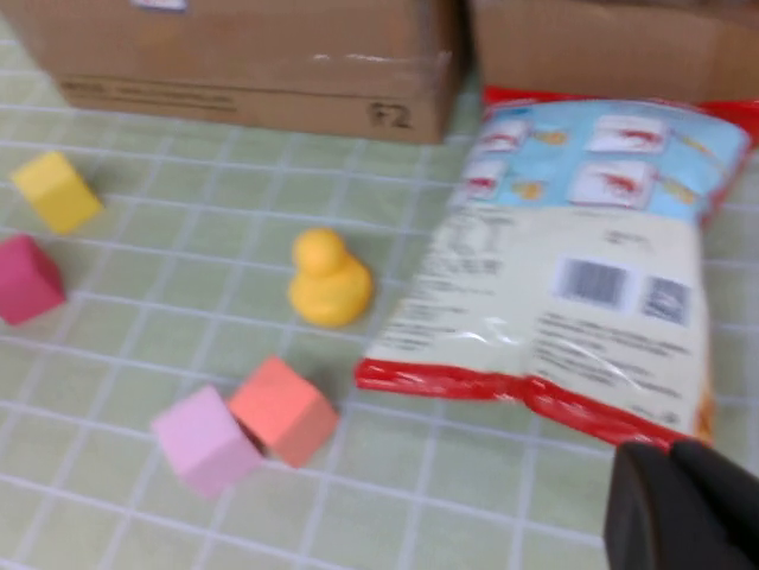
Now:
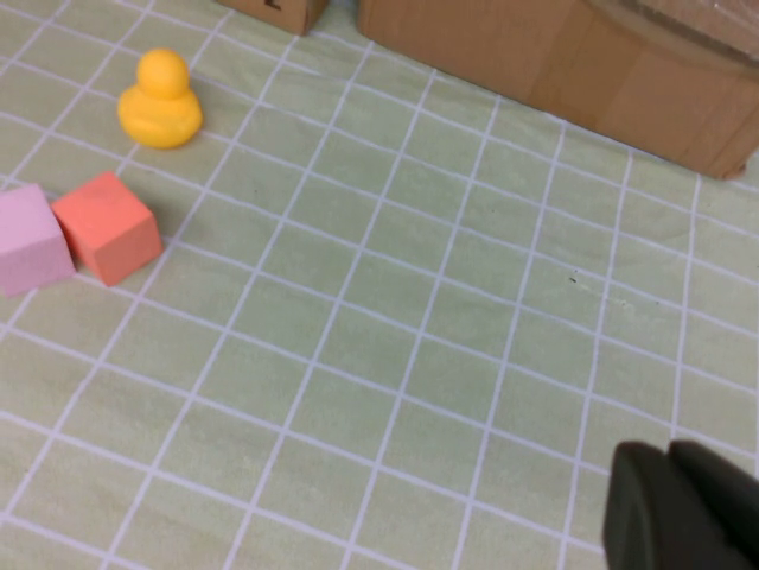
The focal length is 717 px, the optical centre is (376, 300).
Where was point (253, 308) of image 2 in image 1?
[441, 465]
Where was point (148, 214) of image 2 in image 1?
[316, 394]
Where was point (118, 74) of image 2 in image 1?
[268, 241]
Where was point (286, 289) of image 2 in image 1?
[472, 436]
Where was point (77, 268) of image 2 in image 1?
[264, 455]
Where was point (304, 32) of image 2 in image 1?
[438, 141]
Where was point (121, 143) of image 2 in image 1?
[283, 311]
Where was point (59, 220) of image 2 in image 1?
[237, 419]
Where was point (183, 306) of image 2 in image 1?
[370, 478]
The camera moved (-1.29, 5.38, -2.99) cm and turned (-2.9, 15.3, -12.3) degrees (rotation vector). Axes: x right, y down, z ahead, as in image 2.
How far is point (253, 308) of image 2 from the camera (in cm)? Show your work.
In image 1: (441, 465)
Lens distortion: small
With the camera's turn undone = (441, 465) rotated by (2.9, -15.3, 12.3) degrees = (216, 419)
Shift in y = 419 - 308 = 111 px
Pixels from centre = 419 - 300 = 119 px
Depth = (focal length * move down - pixels from centre * move ahead) / shift = (717 * 5.38 - 119 * (-2.99)) / 111 = (3857.46 - (-355.81)) / 111 = 4213.27 / 111 = 38.0 cm
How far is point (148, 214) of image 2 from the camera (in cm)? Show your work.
In image 1: (316, 394)
Lens distortion: small
With the camera's turn undone = (316, 394) rotated by (2.9, -15.3, 12.3) degrees = (100, 325)
Shift in y = 325 - 214 = 111 px
Pixels from centre = 325 - 300 = 25 px
Depth = (focal length * move down - pixels from centre * move ahead) / shift = (717 * 5.38 - 25 * (-2.99)) / 111 = (3857.46 - (-74.75)) / 111 = 3932.21 / 111 = 35.4 cm
